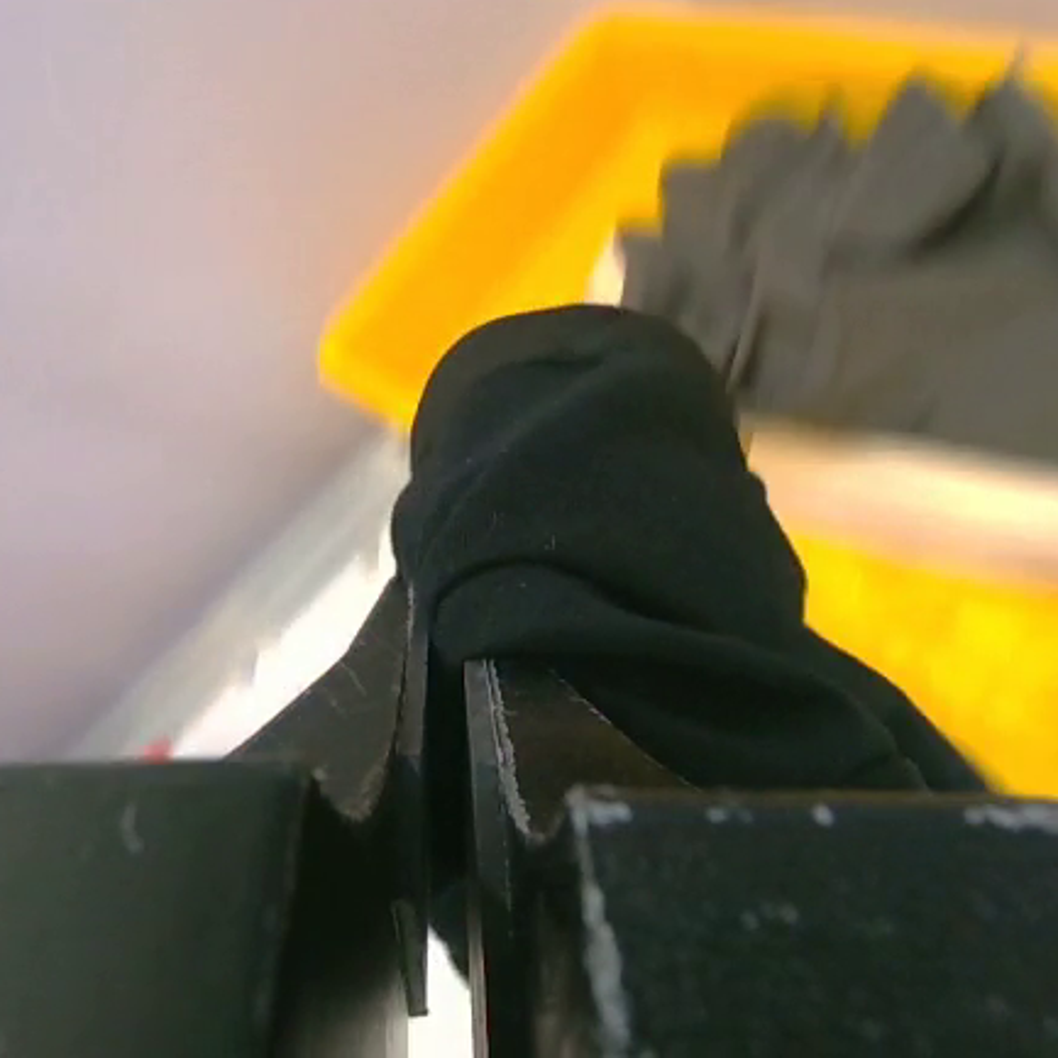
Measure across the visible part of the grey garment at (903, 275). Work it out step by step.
True size ≈ 13.8 cm
Opposite edges: (876, 430), (936, 90)
Size in pixels = √((936 − 876)² + (430 − 90)²) = 345 px
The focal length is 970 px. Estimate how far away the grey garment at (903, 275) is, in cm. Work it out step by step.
Distance = focal length × true size ÷ size in pixels = 970 × 13.8 ÷ 345 = 38.8 cm
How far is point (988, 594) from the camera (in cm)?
32.5
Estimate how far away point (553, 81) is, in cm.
50.0
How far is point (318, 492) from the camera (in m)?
0.56
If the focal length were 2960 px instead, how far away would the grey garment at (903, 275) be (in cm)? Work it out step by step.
Distance = focal length × true size ÷ size in pixels = 2960 × 13.8 ÷ 345 = 118.4 cm
